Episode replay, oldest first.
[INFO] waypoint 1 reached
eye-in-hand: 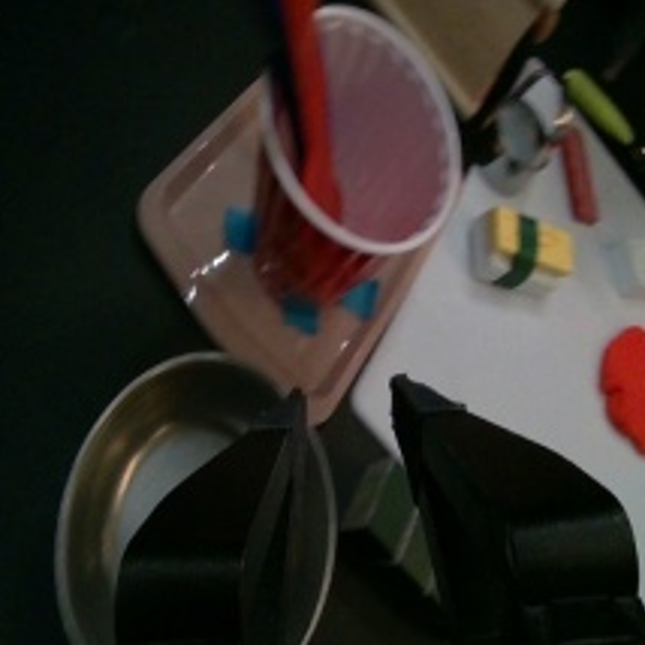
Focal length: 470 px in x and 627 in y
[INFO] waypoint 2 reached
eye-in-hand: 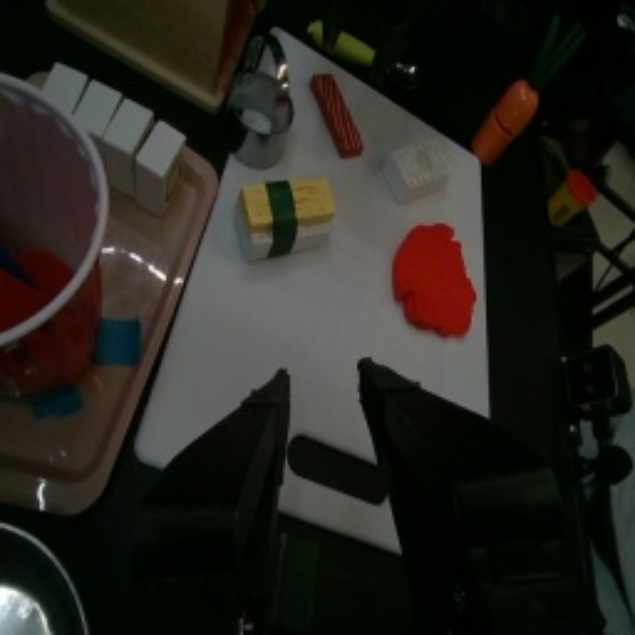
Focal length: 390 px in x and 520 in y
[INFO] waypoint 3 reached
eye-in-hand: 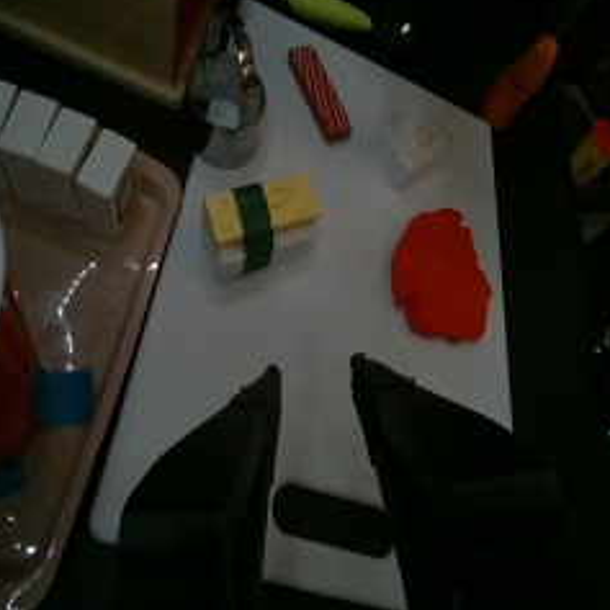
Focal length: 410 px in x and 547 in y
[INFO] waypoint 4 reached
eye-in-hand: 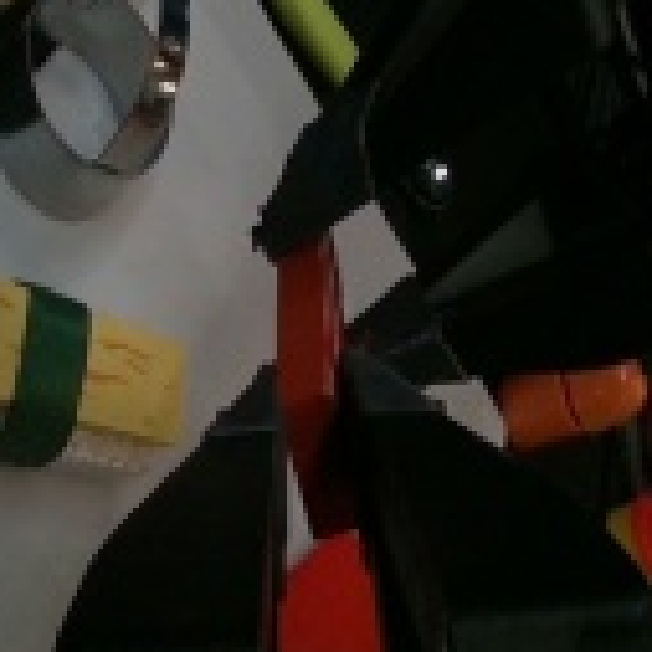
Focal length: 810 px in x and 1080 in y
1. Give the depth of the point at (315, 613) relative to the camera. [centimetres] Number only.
30.4
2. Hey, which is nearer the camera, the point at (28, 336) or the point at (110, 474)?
point at (28, 336)
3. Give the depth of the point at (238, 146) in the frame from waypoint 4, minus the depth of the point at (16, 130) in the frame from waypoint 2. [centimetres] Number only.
17.0
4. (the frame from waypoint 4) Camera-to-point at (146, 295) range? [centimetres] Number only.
28.9
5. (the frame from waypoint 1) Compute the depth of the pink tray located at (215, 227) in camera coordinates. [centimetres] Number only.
27.4
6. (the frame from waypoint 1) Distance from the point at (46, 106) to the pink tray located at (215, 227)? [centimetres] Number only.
10.3
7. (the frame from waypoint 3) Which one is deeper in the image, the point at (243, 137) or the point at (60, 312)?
point at (243, 137)
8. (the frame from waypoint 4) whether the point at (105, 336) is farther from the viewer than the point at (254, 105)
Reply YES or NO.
NO
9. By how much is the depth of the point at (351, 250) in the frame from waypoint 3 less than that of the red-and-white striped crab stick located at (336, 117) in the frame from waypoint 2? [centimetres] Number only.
6.7
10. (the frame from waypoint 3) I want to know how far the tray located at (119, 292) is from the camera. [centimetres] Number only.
24.6
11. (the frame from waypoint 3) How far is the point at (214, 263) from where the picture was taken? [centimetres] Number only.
25.5
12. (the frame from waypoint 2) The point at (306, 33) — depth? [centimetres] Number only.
41.2
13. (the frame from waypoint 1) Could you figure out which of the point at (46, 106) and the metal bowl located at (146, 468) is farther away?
point at (46, 106)
